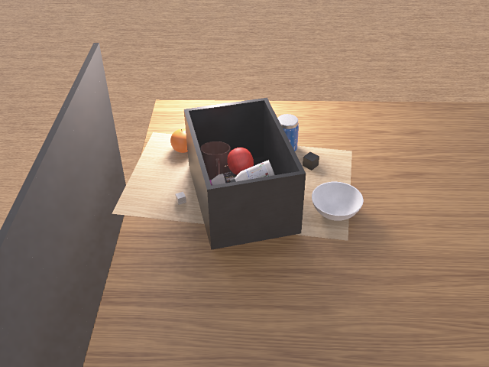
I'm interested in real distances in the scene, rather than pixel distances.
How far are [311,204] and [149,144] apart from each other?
1.994ft

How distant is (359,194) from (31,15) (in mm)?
3925

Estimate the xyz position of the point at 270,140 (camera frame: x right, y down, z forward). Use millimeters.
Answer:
(79, -133, 1756)

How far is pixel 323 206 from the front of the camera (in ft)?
5.565

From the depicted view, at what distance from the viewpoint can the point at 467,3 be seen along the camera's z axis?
15.690 feet

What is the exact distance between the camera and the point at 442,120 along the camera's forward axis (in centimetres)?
204.2

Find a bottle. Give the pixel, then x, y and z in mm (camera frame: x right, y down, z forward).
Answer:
[255,172], at (29, -29, 1517)

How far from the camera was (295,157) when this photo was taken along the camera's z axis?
1.529 meters

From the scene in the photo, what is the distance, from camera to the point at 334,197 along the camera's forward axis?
5.623 ft

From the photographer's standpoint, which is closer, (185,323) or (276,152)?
(185,323)

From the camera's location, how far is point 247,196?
4.853 ft

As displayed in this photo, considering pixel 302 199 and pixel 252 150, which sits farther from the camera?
pixel 252 150

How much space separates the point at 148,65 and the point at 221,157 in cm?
250.0

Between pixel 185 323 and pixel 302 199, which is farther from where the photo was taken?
pixel 302 199

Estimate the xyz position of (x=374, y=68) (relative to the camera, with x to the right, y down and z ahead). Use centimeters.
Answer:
(90.4, -79.8, 396.2)

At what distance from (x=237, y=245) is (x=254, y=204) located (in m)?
0.150

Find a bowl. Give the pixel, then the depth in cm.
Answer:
(337, 200), 171.1 cm

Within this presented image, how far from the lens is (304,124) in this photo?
2033mm

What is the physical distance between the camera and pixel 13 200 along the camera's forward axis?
2.950 meters
